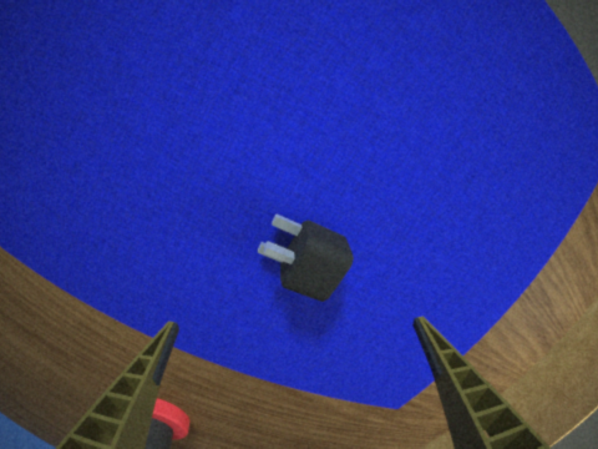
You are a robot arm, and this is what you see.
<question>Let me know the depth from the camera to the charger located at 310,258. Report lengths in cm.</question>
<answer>Roughly 16.7 centimeters.</answer>
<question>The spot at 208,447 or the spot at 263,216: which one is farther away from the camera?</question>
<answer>The more distant is the spot at 208,447.</answer>
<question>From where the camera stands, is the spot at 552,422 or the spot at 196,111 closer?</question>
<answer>I'd say the spot at 196,111.</answer>
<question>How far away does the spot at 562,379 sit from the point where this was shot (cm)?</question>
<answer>Depth: 30.7 centimeters.</answer>
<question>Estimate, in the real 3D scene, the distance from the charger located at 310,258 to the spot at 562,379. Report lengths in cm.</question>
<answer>roughly 51.2 centimeters</answer>
